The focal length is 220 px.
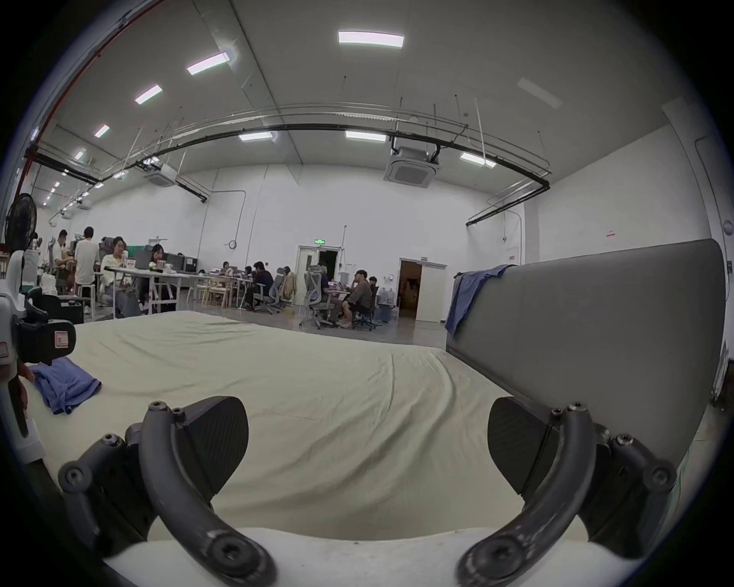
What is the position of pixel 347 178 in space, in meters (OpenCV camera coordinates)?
(-0.717, -4.239, 7.258)

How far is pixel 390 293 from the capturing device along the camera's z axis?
7023 mm

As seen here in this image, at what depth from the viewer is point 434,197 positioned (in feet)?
24.139

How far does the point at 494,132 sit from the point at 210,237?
10076 millimetres

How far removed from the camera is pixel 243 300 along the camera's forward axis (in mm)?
4726

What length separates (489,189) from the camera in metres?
6.951

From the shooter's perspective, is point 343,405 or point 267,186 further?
point 267,186

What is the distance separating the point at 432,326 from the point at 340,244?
160.20 inches

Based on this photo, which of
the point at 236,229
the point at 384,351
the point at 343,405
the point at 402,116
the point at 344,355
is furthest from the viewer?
the point at 236,229

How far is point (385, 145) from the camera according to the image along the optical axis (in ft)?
18.980

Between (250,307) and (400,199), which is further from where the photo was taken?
(400,199)

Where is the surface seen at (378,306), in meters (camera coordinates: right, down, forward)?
(0.331, 0.367, 6.272)

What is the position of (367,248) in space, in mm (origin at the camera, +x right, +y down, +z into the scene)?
(38, -1540, 7326)

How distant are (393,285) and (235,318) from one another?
16.582ft

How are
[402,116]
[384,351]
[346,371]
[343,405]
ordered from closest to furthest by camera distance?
[343,405] → [346,371] → [384,351] → [402,116]

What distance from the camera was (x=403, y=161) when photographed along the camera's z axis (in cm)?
360.5

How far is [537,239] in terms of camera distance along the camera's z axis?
6113 mm

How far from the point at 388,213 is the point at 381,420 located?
7569 mm

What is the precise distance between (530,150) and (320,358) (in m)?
6.761

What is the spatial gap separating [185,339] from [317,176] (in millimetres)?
7977

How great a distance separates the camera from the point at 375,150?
6.092 metres

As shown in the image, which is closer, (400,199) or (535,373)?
(535,373)

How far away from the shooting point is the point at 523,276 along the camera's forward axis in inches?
27.94
